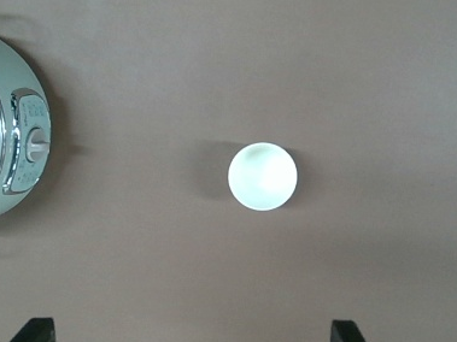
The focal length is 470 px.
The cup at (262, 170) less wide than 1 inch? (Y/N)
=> N.
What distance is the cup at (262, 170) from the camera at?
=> Its depth is about 54.5 centimetres.
